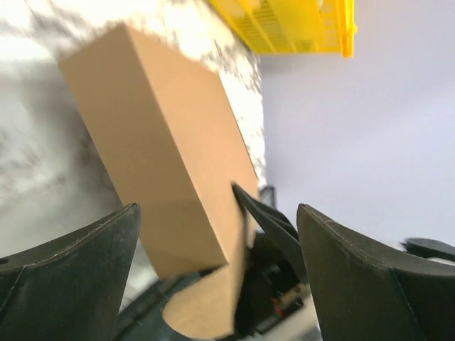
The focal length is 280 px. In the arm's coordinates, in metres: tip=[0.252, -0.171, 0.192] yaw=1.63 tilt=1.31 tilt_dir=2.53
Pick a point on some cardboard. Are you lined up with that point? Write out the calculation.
Cardboard: pixel (155, 109)
Spot straight below the gripper: (12, 195)
Gap right in the image: about 0.024 m
Gap up in the image: about 0.062 m
Image right, in the arm's axes = (cos(yaw), sin(yaw)) = (cos(1.63), sin(1.63)) = (-0.059, 0.998)
Image up, in the arm's axes = (-sin(yaw), cos(yaw)) = (-0.998, -0.059)
Move = gap right * image right + gap up * image up = 0.024 * (-0.059, 0.998) + 0.062 * (-0.998, -0.059) = (-0.063, 0.020) m
Target = tip + move = (0.252, -0.171) + (-0.063, 0.020) = (0.189, -0.151) m
Distance to move = sqrt((-0.063)^2 + 0.020^2) = 0.066 m
Lined up (within 0.02 m)? 0.066 >= 0.02, so no
